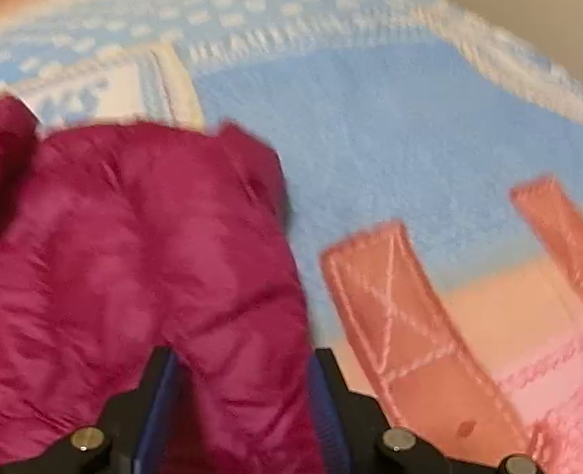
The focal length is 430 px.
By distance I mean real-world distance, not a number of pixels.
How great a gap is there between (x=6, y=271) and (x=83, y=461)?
17.1 cm

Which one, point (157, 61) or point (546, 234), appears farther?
point (157, 61)

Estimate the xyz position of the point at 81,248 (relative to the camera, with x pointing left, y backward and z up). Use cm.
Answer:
(10.3, -19.0, -0.5)

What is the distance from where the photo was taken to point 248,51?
1.261 ft

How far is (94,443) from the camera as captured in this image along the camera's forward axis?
6.6cm

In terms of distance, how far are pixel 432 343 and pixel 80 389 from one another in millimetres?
143

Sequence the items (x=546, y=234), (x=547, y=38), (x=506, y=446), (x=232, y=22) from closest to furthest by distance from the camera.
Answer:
(x=506, y=446), (x=546, y=234), (x=232, y=22), (x=547, y=38)

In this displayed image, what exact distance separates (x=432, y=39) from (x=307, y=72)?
0.162m

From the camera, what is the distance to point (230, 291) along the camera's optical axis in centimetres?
15.2

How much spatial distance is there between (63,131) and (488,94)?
327 millimetres

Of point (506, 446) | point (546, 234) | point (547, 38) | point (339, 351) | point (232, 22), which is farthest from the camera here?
point (547, 38)

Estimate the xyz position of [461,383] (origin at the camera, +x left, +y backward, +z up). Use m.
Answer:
(-0.070, -0.155, -0.058)

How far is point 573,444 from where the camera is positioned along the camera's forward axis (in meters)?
0.129

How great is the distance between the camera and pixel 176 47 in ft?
1.352

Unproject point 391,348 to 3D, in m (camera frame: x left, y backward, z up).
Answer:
(-0.043, -0.170, -0.046)

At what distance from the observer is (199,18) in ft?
1.578

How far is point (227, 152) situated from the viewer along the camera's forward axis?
19.7cm

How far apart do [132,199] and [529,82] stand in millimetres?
357

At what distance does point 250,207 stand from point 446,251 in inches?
3.95

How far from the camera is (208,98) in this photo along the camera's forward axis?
0.323 meters

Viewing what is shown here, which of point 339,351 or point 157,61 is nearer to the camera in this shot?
point 339,351

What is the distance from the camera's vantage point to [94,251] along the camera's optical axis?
0.612 ft

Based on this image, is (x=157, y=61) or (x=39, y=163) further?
(x=157, y=61)
